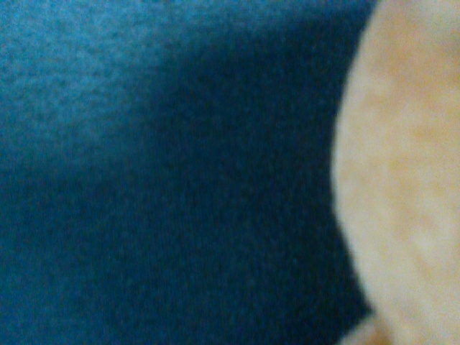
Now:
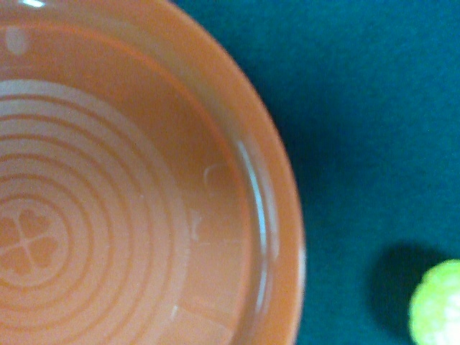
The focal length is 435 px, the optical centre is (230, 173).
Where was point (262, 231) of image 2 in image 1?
out of view
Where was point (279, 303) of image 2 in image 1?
out of view
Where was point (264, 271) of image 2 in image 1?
out of view
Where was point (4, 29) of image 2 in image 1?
out of view
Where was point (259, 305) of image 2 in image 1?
out of view
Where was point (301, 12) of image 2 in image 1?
out of view
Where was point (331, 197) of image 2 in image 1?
out of view
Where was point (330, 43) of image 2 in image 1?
out of view
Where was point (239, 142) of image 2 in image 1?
out of view
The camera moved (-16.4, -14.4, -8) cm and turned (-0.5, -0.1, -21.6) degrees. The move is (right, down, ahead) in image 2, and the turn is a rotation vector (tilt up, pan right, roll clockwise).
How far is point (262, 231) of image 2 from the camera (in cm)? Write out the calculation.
Match in image 1: out of view, so can't triangulate
Depth by eye ≈ 14.2 cm
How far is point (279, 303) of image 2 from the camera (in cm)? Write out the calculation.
Match in image 1: out of view, so can't triangulate
Depth by eye ≈ 13.6 cm
